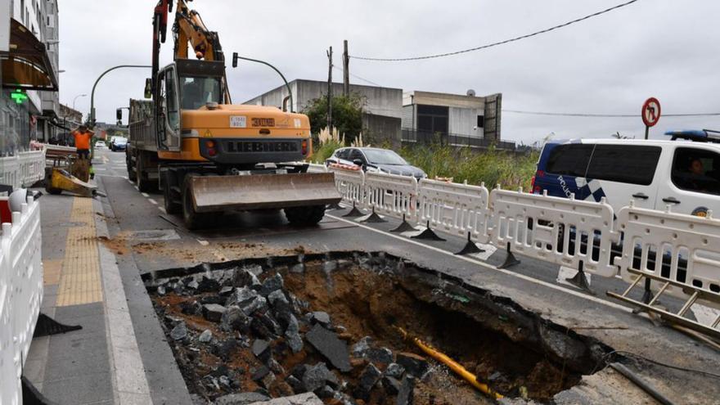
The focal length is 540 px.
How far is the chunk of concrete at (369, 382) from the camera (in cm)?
542.2
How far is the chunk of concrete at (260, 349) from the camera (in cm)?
534.4
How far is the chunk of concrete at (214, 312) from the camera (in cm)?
582.0
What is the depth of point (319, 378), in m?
5.246
